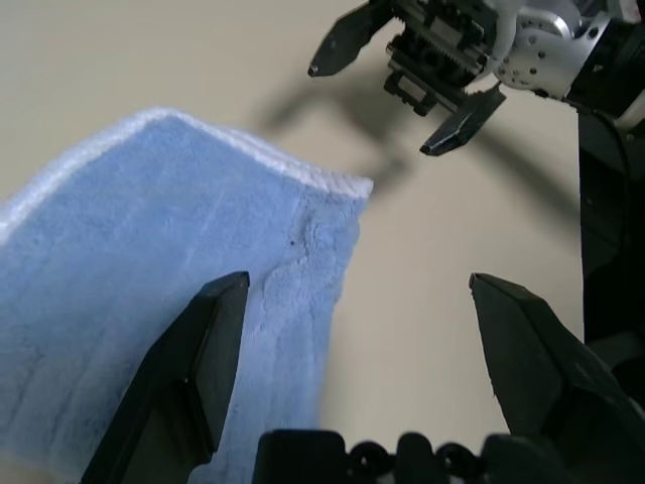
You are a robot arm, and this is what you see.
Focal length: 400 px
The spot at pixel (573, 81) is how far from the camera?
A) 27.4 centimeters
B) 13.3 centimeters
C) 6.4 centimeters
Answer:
A)
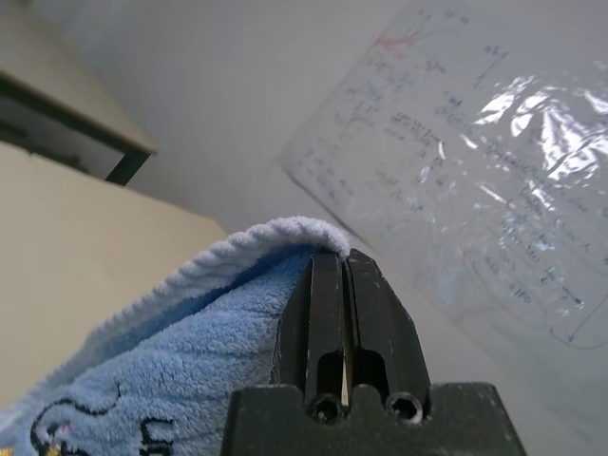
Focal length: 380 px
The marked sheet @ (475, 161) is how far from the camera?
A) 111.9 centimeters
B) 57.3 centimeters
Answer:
A)
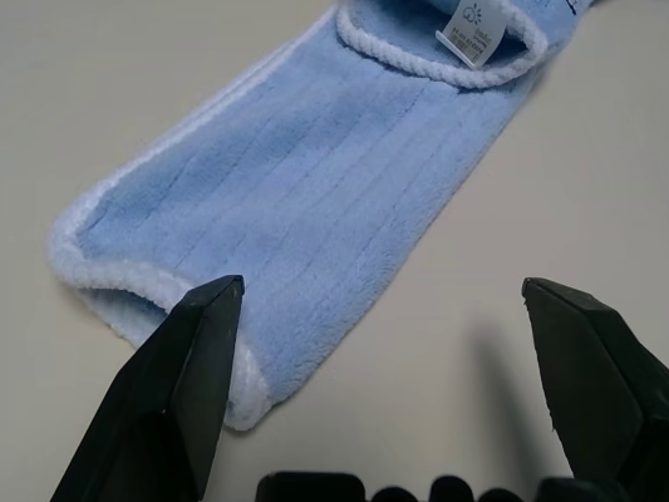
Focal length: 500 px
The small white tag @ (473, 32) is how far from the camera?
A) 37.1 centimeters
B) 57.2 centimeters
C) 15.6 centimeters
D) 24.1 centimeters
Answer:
C)
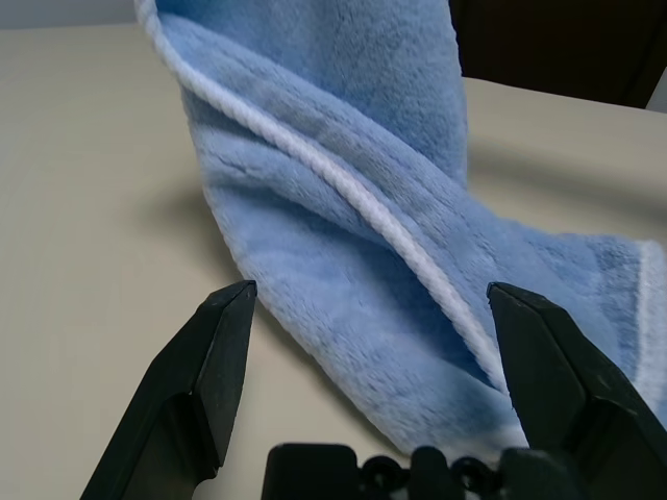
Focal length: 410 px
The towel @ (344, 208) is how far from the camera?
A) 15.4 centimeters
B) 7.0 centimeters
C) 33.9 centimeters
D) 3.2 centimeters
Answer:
A)
